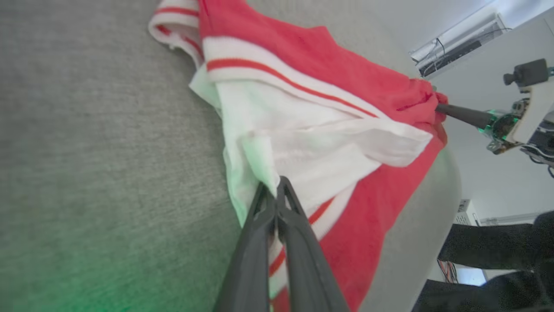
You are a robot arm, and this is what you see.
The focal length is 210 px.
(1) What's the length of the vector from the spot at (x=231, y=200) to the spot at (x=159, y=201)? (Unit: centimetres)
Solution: roughly 3.3 cm
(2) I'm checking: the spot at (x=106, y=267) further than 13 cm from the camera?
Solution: nope
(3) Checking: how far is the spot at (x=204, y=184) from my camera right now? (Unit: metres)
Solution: roughly 0.106 m
